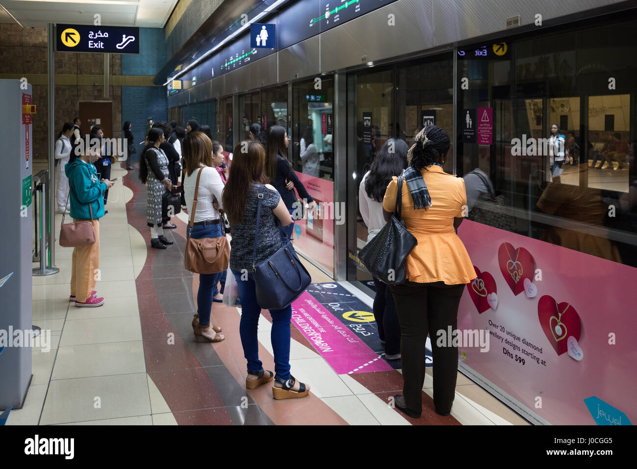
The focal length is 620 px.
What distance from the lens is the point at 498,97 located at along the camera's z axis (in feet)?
11.8

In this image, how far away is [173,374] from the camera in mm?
3965

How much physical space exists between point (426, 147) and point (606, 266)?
1015mm

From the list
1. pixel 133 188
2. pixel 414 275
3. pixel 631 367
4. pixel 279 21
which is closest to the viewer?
pixel 631 367

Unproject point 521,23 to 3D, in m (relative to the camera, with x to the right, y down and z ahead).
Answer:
(1.02, -1.06, 3.14)

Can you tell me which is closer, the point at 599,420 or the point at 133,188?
the point at 599,420

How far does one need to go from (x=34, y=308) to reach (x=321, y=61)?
3.66 meters

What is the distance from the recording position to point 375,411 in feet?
11.3

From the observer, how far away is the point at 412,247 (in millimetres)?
3133

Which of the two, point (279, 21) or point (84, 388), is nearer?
point (84, 388)

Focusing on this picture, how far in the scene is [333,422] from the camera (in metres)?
3.30

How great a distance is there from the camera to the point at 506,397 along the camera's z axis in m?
3.55

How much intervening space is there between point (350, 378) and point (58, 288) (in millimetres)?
3581

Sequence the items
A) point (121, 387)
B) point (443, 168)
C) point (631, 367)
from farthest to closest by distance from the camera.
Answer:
point (443, 168) > point (121, 387) > point (631, 367)

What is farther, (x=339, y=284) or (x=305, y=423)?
(x=339, y=284)

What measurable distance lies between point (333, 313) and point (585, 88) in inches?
118

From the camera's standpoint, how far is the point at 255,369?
3742mm

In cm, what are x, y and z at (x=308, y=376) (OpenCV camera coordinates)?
(-6, 89, 395)

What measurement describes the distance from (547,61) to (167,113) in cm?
2385

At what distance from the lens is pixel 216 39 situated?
11.7 meters

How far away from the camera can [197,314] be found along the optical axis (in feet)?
15.4

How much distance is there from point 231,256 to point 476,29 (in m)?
1.90

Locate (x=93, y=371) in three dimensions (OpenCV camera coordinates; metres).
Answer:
(-1.45, 0.88, 4.02)
